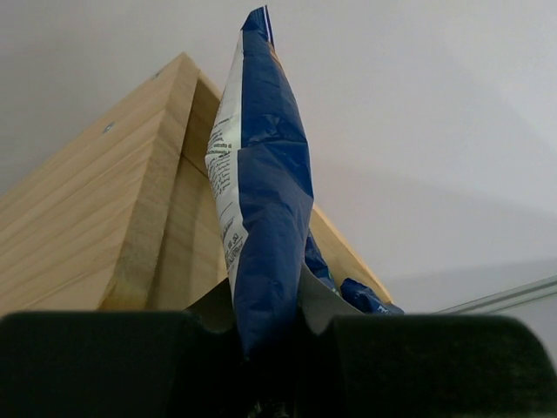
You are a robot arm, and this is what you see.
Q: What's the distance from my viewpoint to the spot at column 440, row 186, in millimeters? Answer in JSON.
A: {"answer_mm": 482}
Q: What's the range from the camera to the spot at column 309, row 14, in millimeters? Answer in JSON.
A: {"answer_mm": 309}
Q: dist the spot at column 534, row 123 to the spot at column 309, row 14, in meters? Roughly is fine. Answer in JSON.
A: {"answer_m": 0.31}
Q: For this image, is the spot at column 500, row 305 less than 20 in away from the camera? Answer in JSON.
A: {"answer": false}
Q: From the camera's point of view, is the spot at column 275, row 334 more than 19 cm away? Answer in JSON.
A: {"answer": false}
